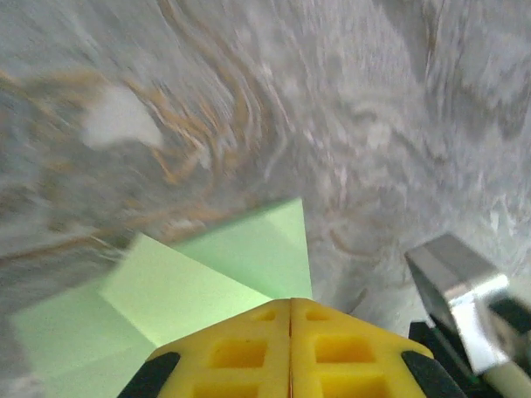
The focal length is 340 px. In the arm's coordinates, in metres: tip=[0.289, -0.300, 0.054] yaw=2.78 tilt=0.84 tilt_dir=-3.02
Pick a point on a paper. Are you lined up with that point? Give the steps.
Paper: pixel (227, 267)
Going straight down, the gripper lands at: (213, 282)
Gap right in the picture ≈ 0.007 m
Gap up in the picture ≈ 0.002 m
Picture right, in the arm's axes = (cos(yaw), sin(yaw)) = (cos(2.78), sin(2.78)) = (-0.935, 0.354)
Picture up, in the arm's axes = (-sin(yaw), cos(yaw)) = (-0.354, -0.935)
Move = gap right * picture right + gap up * picture up = 0.007 * (-0.935, 0.354) + 0.002 * (-0.354, -0.935) = (-0.007, 0.001) m
New position = tip + move = (0.289, -0.300) + (-0.007, 0.001) = (0.282, -0.299) m
Distance to move = sqrt((-0.007)^2 + 0.001^2) = 0.007 m
Lined up (within 0.02 m)? 0.007 < 0.02, so yes
